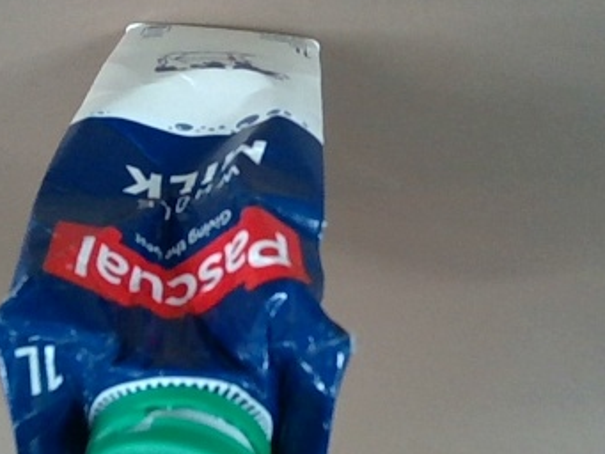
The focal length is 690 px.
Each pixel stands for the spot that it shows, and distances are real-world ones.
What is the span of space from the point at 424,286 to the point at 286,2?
0.14 m

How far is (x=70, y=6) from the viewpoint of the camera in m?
0.26

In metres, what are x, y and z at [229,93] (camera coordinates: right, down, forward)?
(-0.019, -0.035, 0.181)

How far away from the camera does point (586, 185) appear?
300 millimetres

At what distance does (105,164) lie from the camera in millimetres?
150

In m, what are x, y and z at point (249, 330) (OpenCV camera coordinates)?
(-0.009, 0.017, 0.112)

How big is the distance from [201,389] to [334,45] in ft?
0.62

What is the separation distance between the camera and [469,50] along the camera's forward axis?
0.27 meters

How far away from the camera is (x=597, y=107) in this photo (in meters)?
0.28

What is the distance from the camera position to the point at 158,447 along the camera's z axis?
10.0cm

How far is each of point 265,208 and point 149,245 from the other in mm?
24

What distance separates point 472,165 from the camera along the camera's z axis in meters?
0.29

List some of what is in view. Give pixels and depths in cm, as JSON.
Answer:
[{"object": "milk", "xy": [185, 282], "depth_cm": 12.8}]

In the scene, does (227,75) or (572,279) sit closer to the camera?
(227,75)

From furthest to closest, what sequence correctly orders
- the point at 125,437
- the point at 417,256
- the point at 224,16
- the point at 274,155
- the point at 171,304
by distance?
1. the point at 417,256
2. the point at 224,16
3. the point at 274,155
4. the point at 171,304
5. the point at 125,437

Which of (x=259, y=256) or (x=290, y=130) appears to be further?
(x=290, y=130)

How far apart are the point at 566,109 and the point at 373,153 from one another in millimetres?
79

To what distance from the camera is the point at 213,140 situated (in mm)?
167
